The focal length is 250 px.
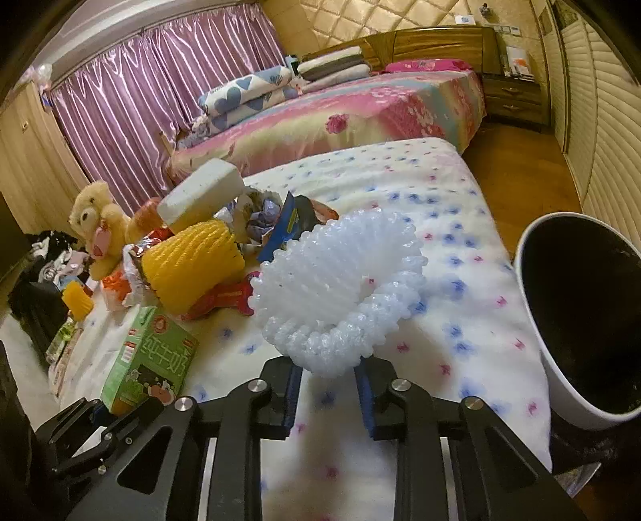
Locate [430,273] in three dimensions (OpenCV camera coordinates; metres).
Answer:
(0.061, -0.001, 0.135)

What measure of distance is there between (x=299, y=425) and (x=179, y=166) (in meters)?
1.75

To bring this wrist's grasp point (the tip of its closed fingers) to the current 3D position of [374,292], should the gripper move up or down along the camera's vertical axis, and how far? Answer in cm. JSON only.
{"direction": "up", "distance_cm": 3.0}

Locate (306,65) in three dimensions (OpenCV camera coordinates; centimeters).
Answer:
(-14.1, -153.9, 131.4)

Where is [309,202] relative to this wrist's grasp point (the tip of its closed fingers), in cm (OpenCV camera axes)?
(-1.2, -8.5, 3.1)

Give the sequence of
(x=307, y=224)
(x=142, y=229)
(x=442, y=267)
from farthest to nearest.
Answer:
(x=142, y=229) → (x=307, y=224) → (x=442, y=267)

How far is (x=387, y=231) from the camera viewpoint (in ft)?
0.36

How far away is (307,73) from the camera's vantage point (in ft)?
4.43

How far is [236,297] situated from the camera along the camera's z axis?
171mm

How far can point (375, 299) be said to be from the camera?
0.09 metres

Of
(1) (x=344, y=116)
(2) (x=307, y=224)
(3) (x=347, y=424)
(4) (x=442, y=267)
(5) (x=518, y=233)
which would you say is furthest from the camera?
(5) (x=518, y=233)

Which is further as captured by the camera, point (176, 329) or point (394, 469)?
point (176, 329)

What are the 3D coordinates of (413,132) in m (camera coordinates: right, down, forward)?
(0.232, -0.378, 0.545)

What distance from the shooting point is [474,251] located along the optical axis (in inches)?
5.35

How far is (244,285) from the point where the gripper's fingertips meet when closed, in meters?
0.08

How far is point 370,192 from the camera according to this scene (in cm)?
21.5

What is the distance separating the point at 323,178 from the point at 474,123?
134.0 centimetres

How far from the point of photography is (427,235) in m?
0.16

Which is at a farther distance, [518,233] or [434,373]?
[518,233]

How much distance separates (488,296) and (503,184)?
1.08 m

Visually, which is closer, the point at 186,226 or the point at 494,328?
the point at 494,328

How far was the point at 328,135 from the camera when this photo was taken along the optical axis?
1.698 feet

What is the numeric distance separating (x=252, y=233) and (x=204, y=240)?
0.148 ft

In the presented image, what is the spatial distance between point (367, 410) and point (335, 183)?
0.22 m

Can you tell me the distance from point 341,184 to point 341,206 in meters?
0.04

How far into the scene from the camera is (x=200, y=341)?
0.16 m

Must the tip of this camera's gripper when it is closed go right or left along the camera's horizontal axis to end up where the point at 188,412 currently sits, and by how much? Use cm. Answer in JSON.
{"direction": "left", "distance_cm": 4.5}
